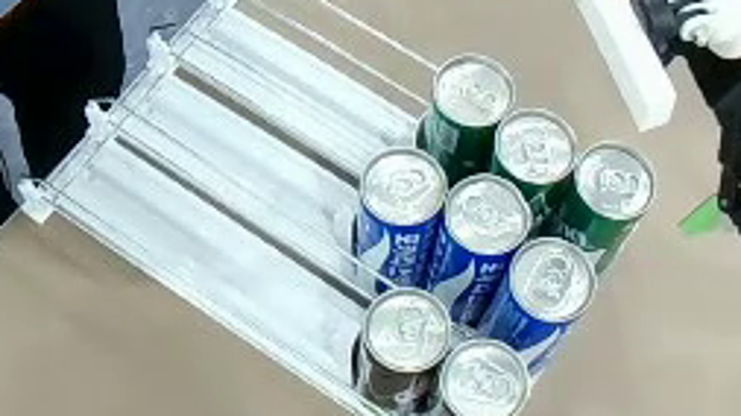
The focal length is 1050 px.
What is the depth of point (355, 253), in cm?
70.8
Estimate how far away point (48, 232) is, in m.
0.770
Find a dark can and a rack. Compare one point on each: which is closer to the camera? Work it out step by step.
Dark can: at (405, 320), depth ~ 60.5 cm
Rack: at (218, 174), depth ~ 77.4 cm
Comparison: 60.5 < 77.4
Closer to the camera: dark can
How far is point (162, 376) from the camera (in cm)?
72.9
